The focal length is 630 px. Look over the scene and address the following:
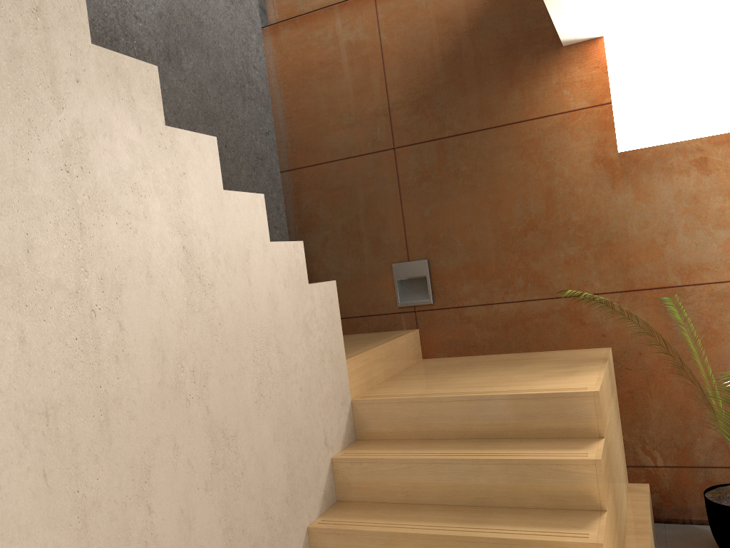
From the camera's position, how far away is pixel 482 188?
3.54m

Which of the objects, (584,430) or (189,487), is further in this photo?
(584,430)

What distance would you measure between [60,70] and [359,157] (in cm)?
238

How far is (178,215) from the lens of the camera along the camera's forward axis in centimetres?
192

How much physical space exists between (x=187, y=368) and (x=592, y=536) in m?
1.37

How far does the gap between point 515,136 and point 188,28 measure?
185 cm

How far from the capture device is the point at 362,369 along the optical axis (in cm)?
297

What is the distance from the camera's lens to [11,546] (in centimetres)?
132

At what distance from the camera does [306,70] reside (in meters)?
3.94

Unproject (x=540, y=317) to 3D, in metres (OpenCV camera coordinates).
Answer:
(0.96, 0.24, 3.46)

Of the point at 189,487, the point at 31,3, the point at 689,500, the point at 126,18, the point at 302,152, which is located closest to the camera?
the point at 31,3

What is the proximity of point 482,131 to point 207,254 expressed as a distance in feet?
6.65

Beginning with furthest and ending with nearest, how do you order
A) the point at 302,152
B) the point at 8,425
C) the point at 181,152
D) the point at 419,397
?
1. the point at 302,152
2. the point at 419,397
3. the point at 181,152
4. the point at 8,425

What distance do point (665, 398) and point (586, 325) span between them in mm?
527

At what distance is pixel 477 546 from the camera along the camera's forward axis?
2.11m

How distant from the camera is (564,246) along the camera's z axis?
3.38 meters

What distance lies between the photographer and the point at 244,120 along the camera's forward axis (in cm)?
376

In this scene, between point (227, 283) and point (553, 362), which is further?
point (553, 362)

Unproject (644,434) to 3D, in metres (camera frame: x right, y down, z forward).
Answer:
(1.45, 0.83, 3.28)

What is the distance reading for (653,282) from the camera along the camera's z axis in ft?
10.6

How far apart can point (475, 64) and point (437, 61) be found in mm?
227

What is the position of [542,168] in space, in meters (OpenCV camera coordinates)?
(0.96, -0.57, 3.40)

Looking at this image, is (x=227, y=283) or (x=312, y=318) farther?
(x=312, y=318)
